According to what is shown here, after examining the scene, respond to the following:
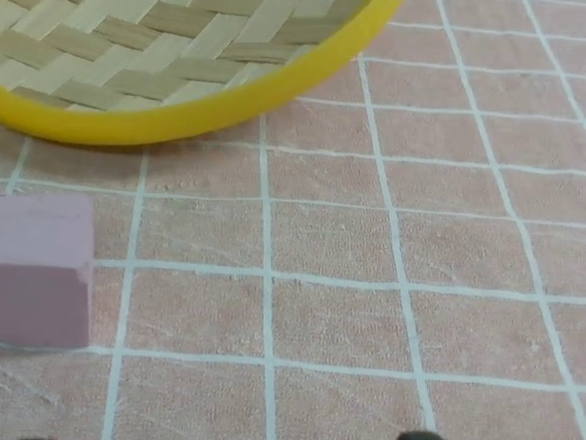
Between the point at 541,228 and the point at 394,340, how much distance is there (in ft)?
0.30

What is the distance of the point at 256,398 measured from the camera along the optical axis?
0.27 meters

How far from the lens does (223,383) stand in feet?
0.91

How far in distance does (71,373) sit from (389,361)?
102 millimetres

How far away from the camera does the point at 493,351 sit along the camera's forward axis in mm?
303

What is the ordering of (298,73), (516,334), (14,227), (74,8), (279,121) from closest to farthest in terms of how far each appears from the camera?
(14,227) < (516,334) < (298,73) < (279,121) < (74,8)

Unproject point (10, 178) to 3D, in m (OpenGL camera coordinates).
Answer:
(-0.108, 0.016, -0.338)

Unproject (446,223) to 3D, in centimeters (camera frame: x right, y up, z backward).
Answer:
(5.8, -0.2, -35.3)

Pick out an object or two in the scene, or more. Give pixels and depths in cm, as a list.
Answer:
- lid (170, 14): 41.3 cm

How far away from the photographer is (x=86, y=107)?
36.6 centimetres

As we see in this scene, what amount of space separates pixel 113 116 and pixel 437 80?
0.541 feet

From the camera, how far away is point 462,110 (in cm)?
41.8

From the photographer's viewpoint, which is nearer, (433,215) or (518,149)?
(433,215)

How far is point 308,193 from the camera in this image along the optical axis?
14.02 inches

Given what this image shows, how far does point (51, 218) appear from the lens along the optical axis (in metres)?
0.27

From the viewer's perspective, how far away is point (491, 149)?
1.301 feet

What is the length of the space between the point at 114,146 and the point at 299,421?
0.15 m

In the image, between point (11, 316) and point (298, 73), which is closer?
point (11, 316)
